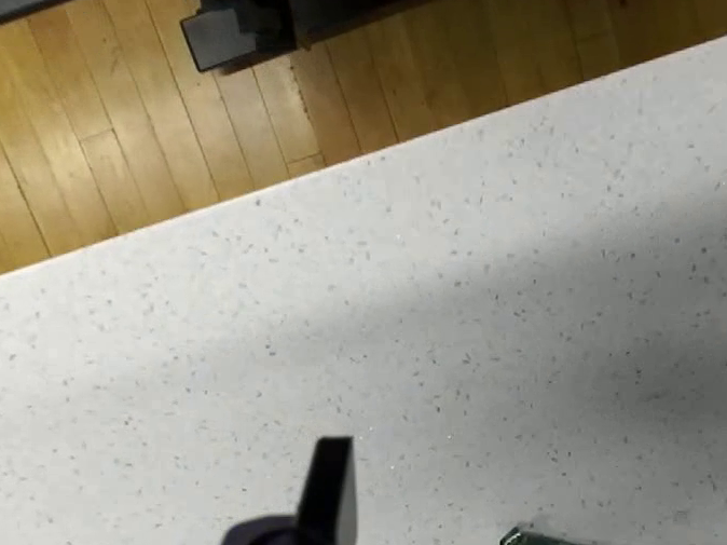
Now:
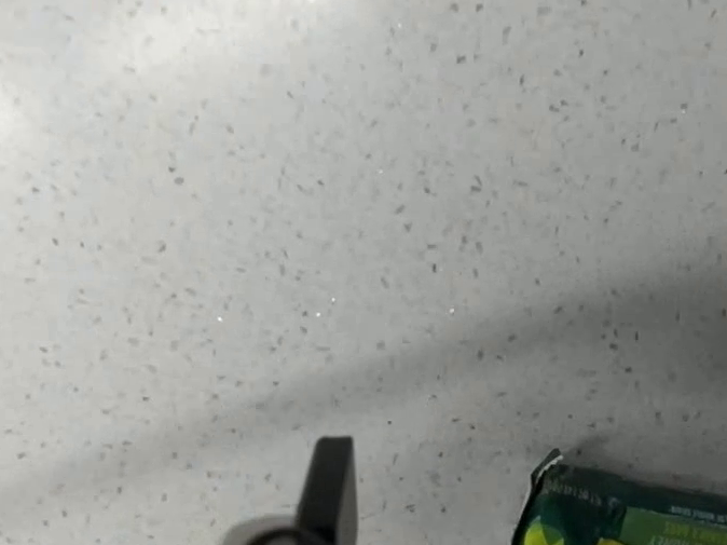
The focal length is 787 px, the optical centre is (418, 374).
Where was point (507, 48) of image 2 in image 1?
[487, 277]
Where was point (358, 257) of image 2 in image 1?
[388, 402]
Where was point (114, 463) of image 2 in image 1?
[221, 531]
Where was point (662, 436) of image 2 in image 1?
[586, 515]
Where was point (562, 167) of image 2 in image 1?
[522, 349]
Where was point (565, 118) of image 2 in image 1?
[524, 319]
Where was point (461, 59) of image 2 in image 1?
[457, 283]
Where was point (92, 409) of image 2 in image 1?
[207, 496]
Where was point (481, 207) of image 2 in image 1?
[469, 373]
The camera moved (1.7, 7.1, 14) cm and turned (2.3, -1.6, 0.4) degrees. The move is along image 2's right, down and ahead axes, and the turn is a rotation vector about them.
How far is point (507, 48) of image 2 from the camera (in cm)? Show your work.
In image 1: (487, 277)
Lens distortion: small
Corrected for the turn = (487, 277) rotated by (-2.3, 1.6, -0.4) degrees = (508, 308)
Parallax in y = 308 - 48 = 260 px
Pixels from centre = 308 - 374 = -66 px
Depth = (focal length * move down - pixels from centre * move ahead) / parallax = (787 * 7.1 - (-66) * 14) / 260 = (5587.7 - (-924)) / 260 = 6511.7 / 260 = 25.0 cm
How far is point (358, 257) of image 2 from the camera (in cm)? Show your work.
In image 1: (388, 402)
Lens distortion: small
Corrected for the turn = (388, 402) rotated by (-2.3, 1.6, -0.4) degrees = (410, 434)
Parallax in y = 434 - 257 = 177 px
Pixels from centre = 434 - 374 = 60 px
Depth = (focal length * move down - pixels from centre * move ahead) / parallax = (787 * 7.1 - 60 * 14) / 177 = (5587.7 - 840) / 177 = 4747.7 / 177 = 26.8 cm
